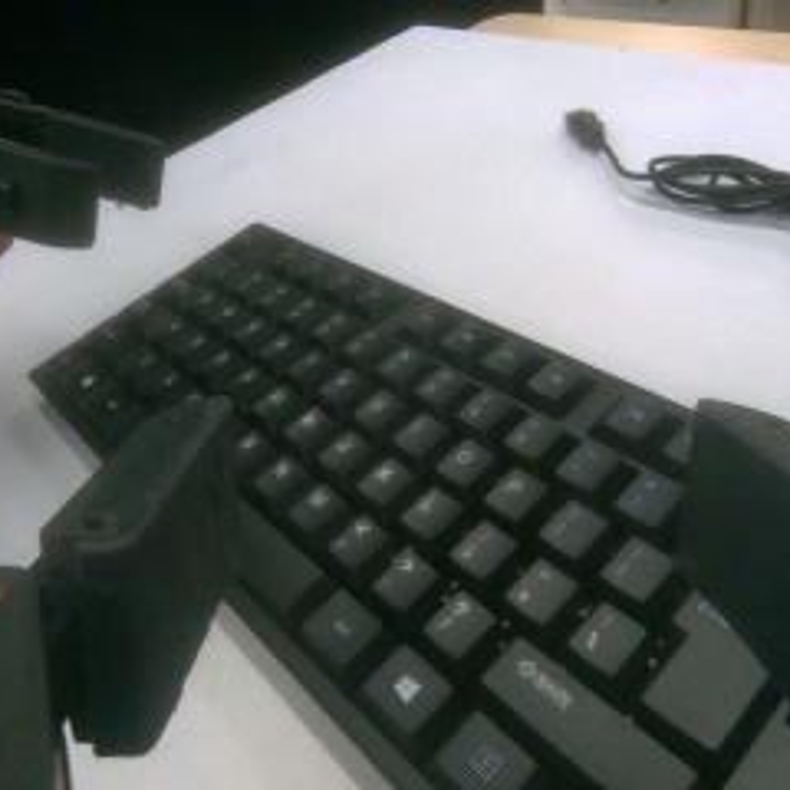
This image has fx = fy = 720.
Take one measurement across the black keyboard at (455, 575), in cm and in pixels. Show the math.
True span ≈ 12.2 cm
Opposite edges: (317, 700), (655, 396)
Apparent span = √((655 - 317)² + (700 - 396)²) = 455 px
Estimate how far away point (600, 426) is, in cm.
20.2
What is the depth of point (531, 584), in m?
0.171
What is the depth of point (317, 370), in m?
0.245
